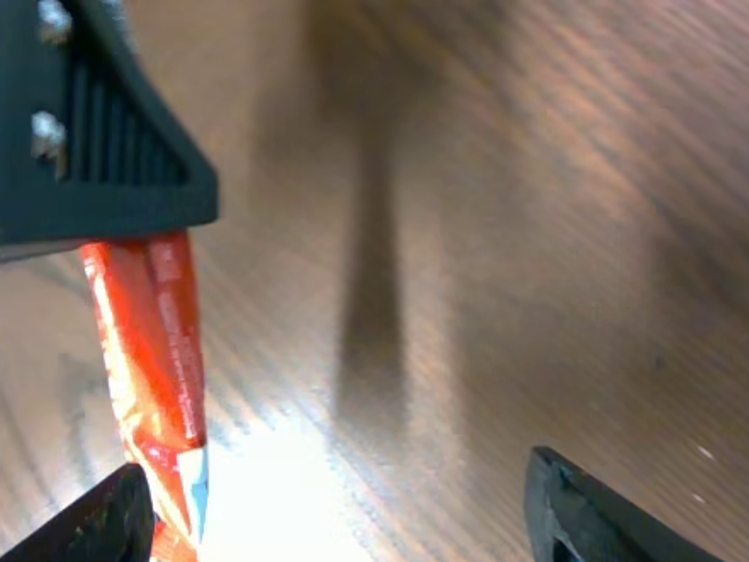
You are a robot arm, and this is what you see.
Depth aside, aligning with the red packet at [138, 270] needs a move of 4.2cm left and 2.6cm up.
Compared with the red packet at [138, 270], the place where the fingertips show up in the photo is lower.
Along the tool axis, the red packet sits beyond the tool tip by 4.4cm.
